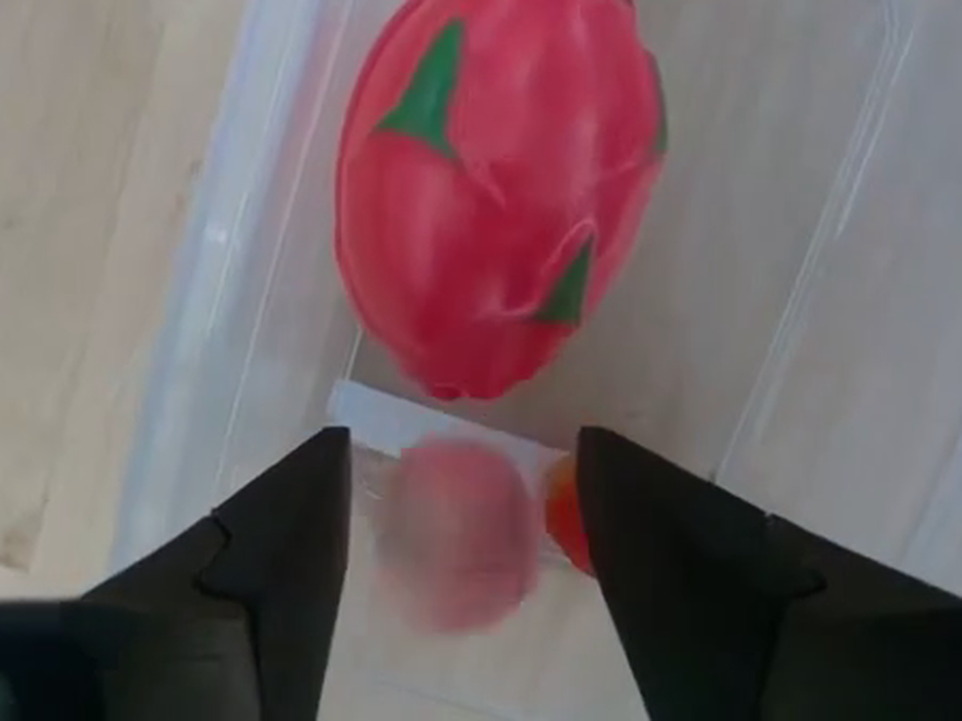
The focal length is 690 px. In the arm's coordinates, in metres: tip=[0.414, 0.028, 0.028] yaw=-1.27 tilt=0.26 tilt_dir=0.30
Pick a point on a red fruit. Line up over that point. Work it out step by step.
Red fruit: at (502, 146)
Going straight down, the gripper lands at: (457, 425)
Error right in the picture ≈ 0.001 m
Error up in the picture ≈ 0.045 m
Picture right, in the arm's axes = (cos(yaw), sin(yaw)) = (cos(-1.27), sin(-1.27)) = (0.296, -0.955)
Picture up, in the arm's axes = (-sin(yaw), cos(yaw)) = (0.955, 0.296)
Move = error right * picture right + error up * picture up = 0.001 * (0.296, -0.955) + 0.045 * (0.955, 0.296) = (0.043, 0.012) m
Goal = tip + move = (0.414, 0.028) + (0.043, 0.012) = (0.457, 0.040) m
Distance to move = sqrt(0.043^2 + 0.012^2) = 0.045 m
Lined up before the move (within 0.02 m)? 0.045 >= 0.02, so no
